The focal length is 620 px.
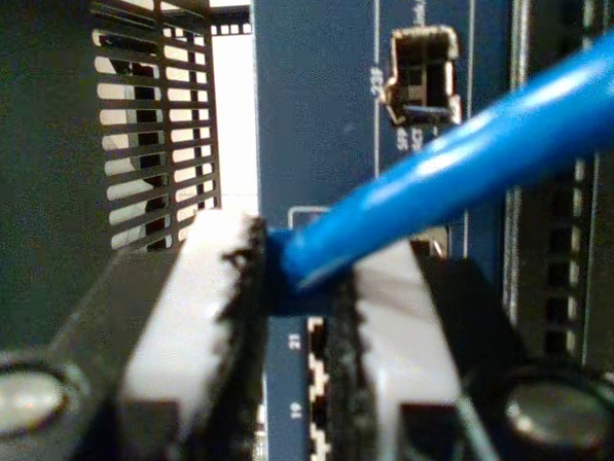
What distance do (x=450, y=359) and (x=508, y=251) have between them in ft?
0.14

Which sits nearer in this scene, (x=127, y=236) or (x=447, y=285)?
(x=447, y=285)

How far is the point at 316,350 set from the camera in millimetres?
118

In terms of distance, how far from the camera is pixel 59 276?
0.31m

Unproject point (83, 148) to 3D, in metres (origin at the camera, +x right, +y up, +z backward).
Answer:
(-0.115, 0.042, -0.327)

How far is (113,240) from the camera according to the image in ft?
1.17

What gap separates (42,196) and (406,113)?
23.6 centimetres

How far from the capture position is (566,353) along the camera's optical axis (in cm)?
10.0

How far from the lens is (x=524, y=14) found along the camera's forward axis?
0.300 feet

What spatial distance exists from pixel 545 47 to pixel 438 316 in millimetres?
45

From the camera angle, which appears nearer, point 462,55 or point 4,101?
point 462,55

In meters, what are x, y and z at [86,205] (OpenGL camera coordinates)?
(-0.115, 0.013, -0.330)

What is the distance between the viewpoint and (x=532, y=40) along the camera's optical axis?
0.09 metres

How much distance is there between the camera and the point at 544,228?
96 millimetres

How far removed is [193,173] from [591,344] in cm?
41.7

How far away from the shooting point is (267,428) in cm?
12.4

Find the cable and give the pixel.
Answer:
(464,155)

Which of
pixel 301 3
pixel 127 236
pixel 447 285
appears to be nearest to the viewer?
pixel 447 285
